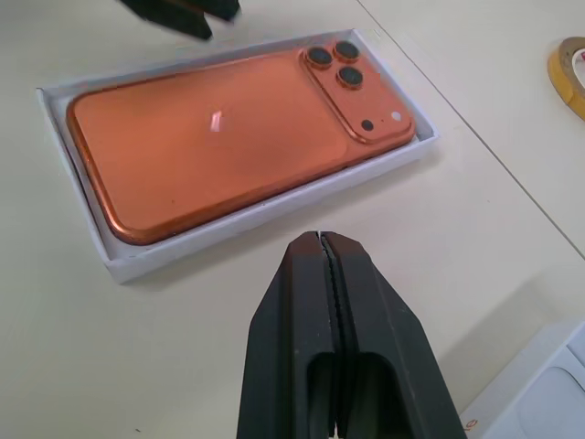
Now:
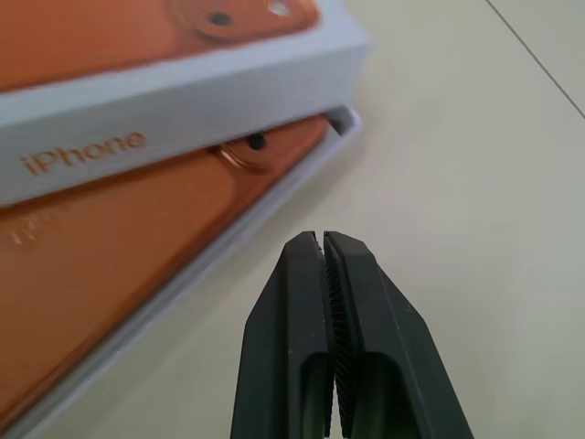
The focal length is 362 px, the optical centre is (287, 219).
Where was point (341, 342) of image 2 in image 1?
on the gripper
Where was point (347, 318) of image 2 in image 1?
on the gripper
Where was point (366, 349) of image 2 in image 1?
on the gripper
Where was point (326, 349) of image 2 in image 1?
on the gripper
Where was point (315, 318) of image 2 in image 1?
on the gripper
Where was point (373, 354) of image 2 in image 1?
on the gripper
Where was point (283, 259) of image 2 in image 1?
on the gripper
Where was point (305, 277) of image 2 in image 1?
on the gripper
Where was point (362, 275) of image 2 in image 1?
on the gripper
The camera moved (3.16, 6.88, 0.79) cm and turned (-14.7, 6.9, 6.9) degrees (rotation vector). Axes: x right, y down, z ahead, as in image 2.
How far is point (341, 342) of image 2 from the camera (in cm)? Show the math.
In image 1: it moves with the camera, so can't triangulate
Estimated depth: about 6.4 cm
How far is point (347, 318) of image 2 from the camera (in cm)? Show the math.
In image 1: it moves with the camera, so can't triangulate
Estimated depth: about 6.4 cm
